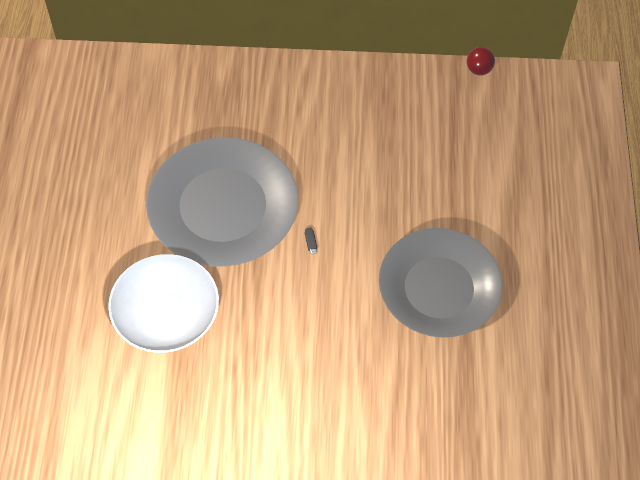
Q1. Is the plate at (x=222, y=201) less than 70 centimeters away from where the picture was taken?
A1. no

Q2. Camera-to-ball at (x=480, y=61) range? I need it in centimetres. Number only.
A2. 171

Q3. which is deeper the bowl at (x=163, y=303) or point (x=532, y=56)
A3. point (x=532, y=56)

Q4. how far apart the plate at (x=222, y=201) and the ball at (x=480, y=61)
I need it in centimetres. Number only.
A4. 44

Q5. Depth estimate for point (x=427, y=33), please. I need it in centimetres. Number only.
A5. 225

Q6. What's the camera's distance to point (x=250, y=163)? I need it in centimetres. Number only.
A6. 165

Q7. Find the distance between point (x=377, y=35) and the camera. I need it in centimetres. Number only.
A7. 226

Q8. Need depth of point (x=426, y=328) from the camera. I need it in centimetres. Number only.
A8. 152

